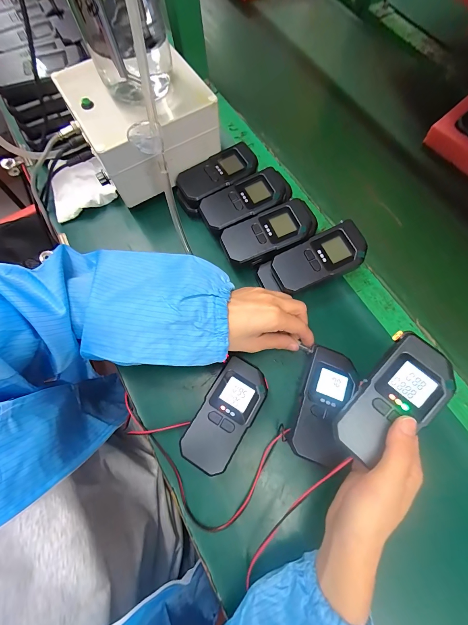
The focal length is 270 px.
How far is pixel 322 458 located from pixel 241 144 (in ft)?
1.346

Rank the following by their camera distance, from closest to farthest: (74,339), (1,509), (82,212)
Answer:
(1,509) → (74,339) → (82,212)

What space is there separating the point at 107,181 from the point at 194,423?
12.80 inches

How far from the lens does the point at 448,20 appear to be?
0.544 m

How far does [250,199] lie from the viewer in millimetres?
360

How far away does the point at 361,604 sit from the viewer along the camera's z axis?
20.8 centimetres

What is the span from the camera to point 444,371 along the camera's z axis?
0.766ft

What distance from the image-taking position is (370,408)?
0.240 metres

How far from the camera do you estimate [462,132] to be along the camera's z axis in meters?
0.405

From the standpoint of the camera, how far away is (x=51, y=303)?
28.9 centimetres

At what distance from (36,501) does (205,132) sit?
0.427 meters

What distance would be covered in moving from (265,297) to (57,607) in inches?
12.24

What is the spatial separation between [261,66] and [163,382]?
87.0 cm

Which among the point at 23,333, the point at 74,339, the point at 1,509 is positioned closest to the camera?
the point at 1,509

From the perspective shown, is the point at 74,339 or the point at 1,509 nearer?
the point at 1,509

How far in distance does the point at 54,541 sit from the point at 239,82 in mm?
1014

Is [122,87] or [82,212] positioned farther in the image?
[82,212]

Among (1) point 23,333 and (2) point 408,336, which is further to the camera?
(1) point 23,333

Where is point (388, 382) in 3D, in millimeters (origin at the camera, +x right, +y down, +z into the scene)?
(137, 62, 242)

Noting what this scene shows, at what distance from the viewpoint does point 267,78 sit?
30.74 inches

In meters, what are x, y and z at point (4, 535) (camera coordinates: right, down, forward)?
(-0.172, 0.167, 0.204)

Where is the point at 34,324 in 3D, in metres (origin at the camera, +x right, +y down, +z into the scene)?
(-0.204, 0.012, 0.278)

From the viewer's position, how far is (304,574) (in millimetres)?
235
